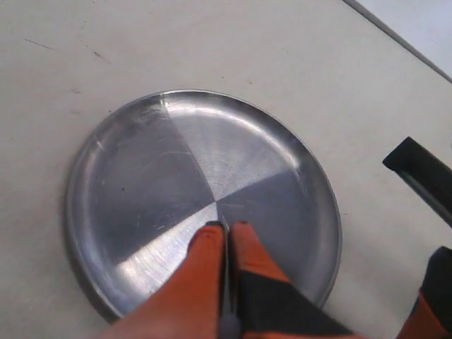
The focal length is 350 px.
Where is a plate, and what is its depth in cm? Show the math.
Position in the image: (179, 160)
Edges: (66, 207), (333, 193)
Apparent size = sqrt((333 - 66)^2 + (207 - 193)^2) = 267 px
True size ≈ 26.3 cm
Distance = focal length * true size / apparent size = 350 * 26.3 / 267 = 34.5 cm
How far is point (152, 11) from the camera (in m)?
0.458
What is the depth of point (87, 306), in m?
0.260
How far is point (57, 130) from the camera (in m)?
0.327
